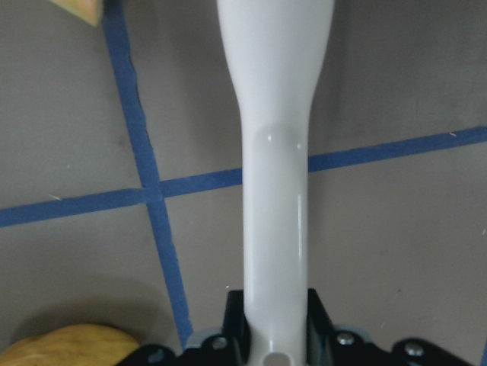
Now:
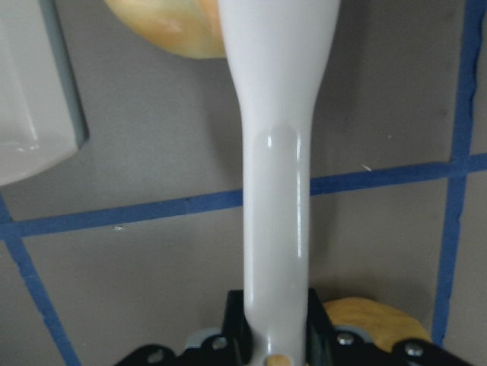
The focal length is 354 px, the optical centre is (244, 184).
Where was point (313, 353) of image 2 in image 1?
on the gripper
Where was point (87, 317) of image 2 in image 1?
out of view
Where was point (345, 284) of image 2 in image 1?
[76, 310]
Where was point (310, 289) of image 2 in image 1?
on the gripper
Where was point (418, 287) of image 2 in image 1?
[155, 308]
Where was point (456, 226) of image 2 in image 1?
[172, 247]
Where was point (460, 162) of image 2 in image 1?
[155, 188]
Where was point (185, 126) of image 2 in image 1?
out of view
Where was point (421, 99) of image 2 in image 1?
[93, 130]
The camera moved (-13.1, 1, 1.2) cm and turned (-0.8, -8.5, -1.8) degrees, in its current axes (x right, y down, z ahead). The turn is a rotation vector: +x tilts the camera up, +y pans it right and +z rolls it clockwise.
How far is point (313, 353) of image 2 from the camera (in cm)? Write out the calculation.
Same point in image 1: it moves with the camera, so can't triangulate
Depth ≈ 12.7 cm
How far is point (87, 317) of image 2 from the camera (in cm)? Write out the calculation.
Same point in image 1: out of view, so can't triangulate
Depth ≈ 21.5 cm
